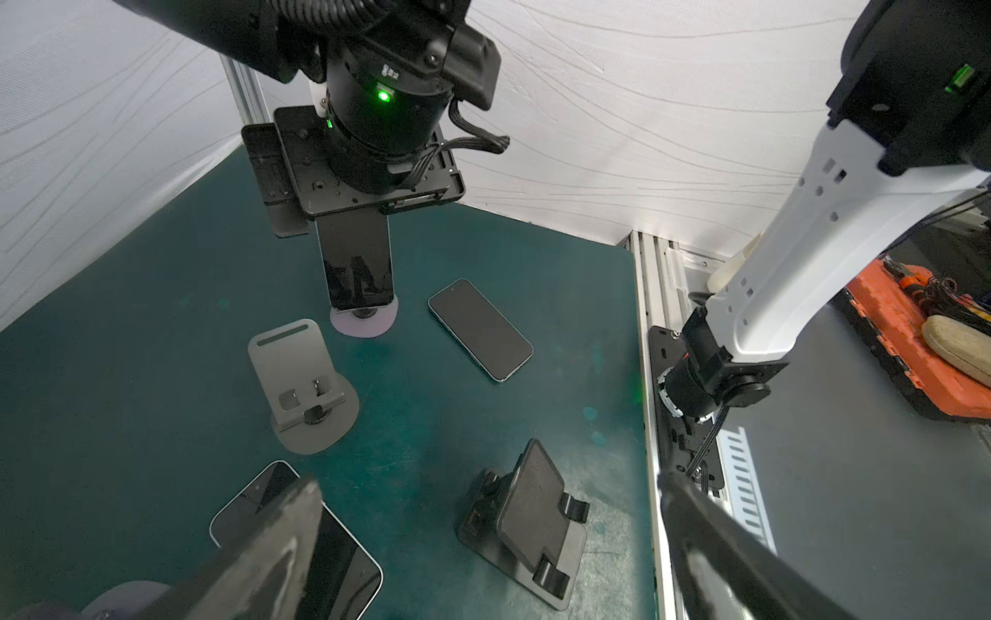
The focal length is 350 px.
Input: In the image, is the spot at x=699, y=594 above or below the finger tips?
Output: below
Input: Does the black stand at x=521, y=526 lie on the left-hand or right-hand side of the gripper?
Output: right
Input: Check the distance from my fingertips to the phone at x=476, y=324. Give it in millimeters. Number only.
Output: 373
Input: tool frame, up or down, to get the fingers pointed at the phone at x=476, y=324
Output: down
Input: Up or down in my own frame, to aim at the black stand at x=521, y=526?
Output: down
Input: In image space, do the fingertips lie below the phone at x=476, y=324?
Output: yes
